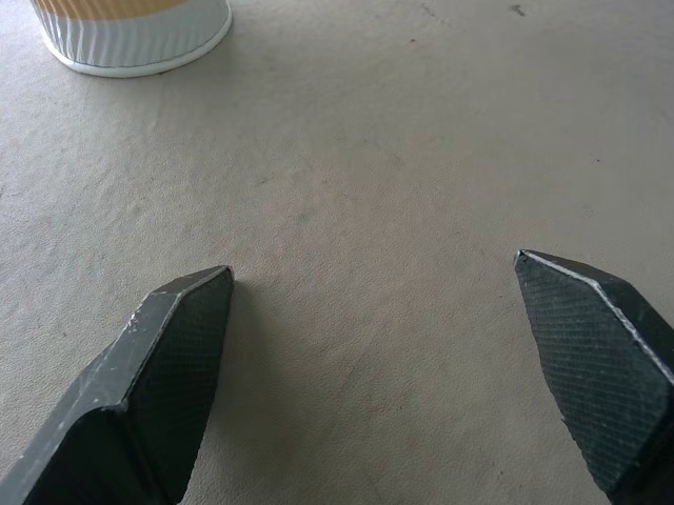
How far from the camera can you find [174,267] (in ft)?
0.343

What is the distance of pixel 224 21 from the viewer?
0.153m

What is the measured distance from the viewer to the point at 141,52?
136 mm

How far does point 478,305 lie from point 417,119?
0.218ft

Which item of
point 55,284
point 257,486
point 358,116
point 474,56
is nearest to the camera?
point 257,486

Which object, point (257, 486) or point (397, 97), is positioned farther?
point (397, 97)

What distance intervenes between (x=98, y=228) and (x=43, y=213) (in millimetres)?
17

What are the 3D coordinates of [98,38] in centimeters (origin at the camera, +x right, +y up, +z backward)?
(-7.6, 7.0, -13.1)

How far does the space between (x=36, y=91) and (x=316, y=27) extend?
0.101 meters

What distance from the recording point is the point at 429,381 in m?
0.092

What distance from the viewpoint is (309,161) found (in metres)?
0.123

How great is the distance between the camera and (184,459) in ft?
0.226

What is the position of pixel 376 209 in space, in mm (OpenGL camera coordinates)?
(11, 13, -115)

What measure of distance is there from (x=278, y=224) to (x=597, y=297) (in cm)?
7.5

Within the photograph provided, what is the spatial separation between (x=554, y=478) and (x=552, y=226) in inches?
2.52

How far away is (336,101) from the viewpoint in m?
0.138

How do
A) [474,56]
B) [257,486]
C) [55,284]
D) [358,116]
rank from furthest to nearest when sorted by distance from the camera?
[474,56], [358,116], [55,284], [257,486]

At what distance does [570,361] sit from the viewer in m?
0.077

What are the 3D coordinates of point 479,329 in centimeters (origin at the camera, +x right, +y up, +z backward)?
(3.4, -1.7, -9.9)

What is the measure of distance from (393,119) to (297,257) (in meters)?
0.060

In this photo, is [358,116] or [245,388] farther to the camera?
[358,116]

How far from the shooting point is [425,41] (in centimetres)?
15.8

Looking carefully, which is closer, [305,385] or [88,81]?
[305,385]
